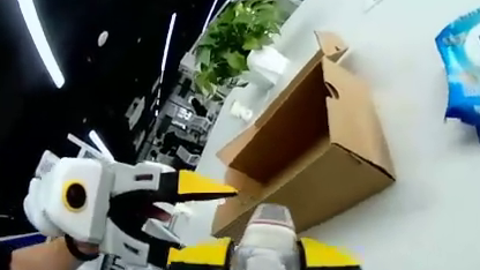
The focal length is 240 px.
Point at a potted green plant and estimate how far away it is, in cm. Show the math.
Position in the image: (247, 23)
Endpoints: (196, 48), (271, 43)
Size in pixels = sqrt((271 - 196)**2 + (48 - 43)**2) = 75 px
Physical size ~ 23.0 cm
Depth = focal length * physical size / size in pixels = 240 * 23.0 / 75 = 73.6 cm
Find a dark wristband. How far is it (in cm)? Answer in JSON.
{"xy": [70, 242], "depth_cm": 20.8}
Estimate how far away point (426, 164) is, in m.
0.19
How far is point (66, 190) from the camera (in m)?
0.14
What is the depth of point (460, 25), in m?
0.16
